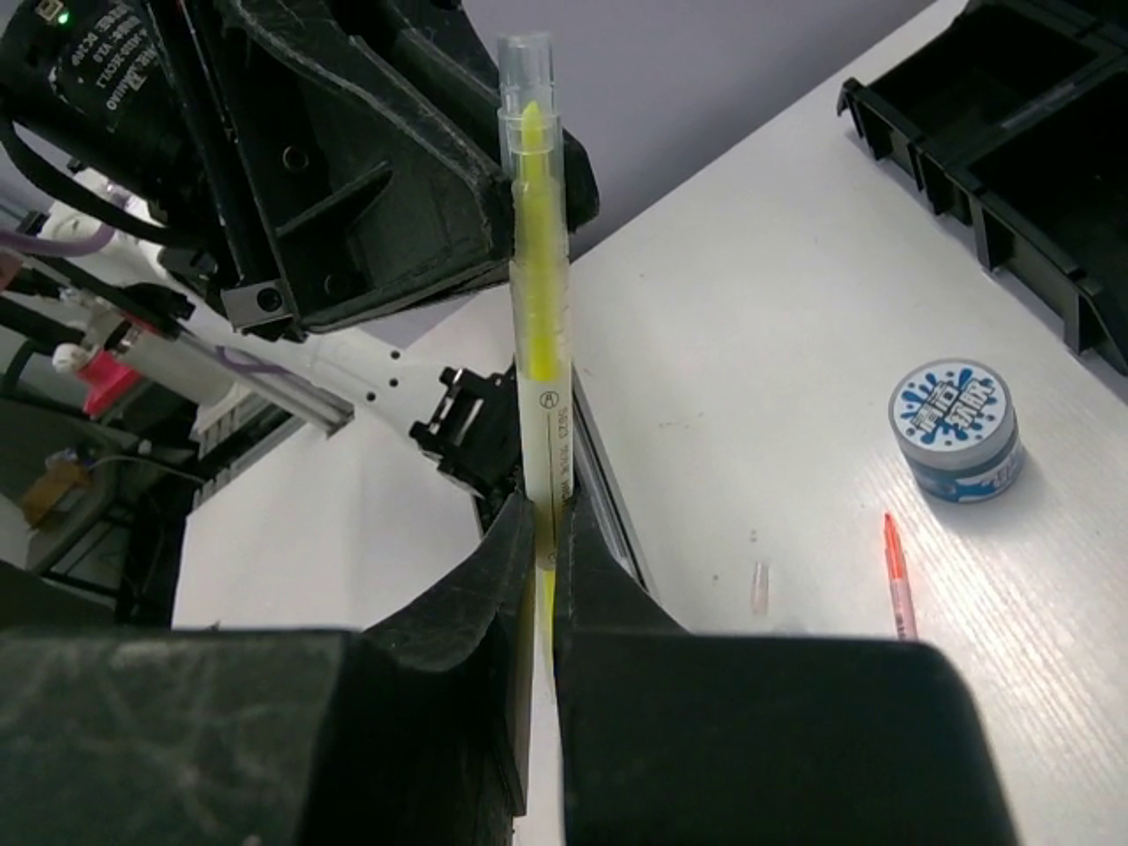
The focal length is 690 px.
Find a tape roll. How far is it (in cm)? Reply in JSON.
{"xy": [954, 429], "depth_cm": 38.3}
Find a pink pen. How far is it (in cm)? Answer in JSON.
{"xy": [899, 571], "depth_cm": 42.6}
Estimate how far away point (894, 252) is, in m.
0.542
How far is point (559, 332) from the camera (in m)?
0.124
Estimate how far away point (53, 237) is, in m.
0.416
